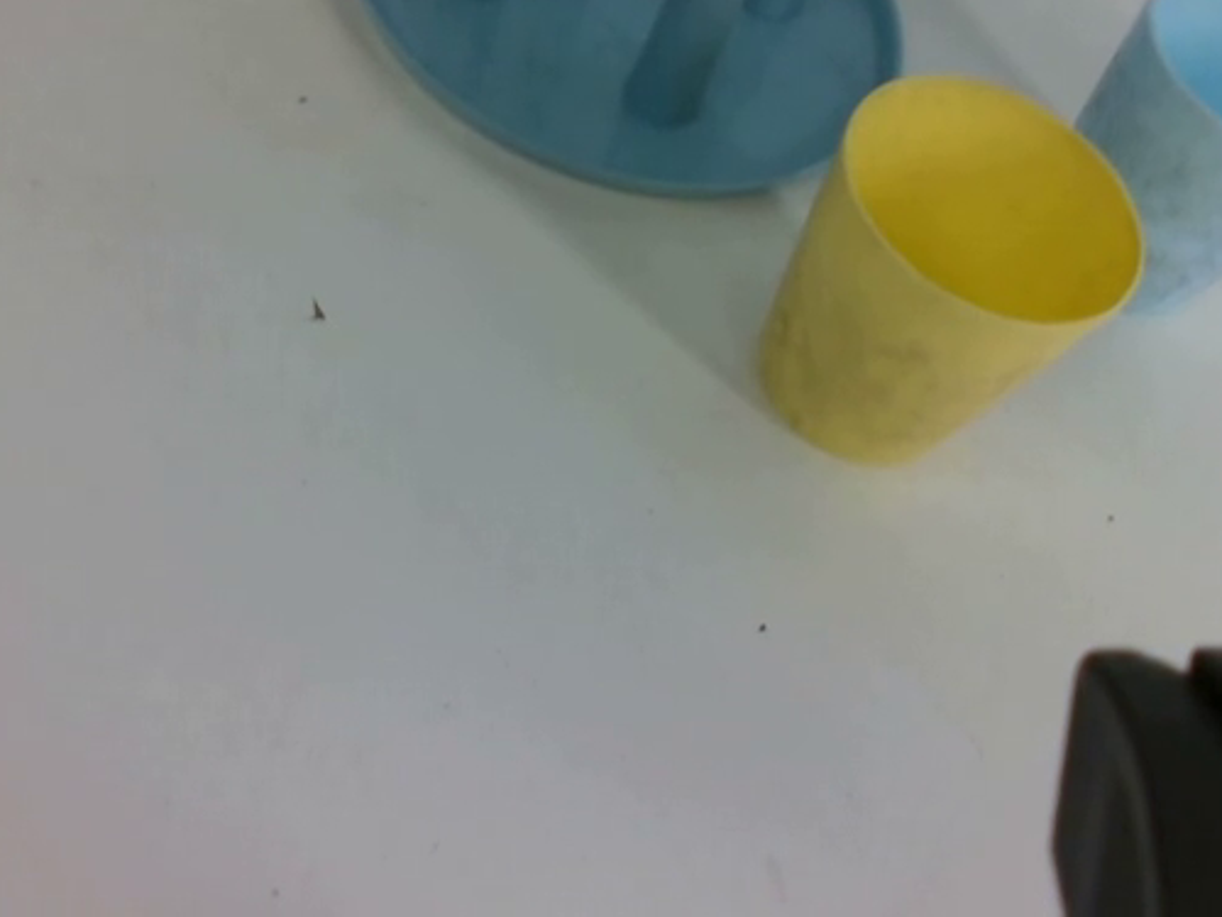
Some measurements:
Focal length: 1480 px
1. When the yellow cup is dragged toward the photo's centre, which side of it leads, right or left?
Left
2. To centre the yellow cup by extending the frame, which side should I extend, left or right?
Right
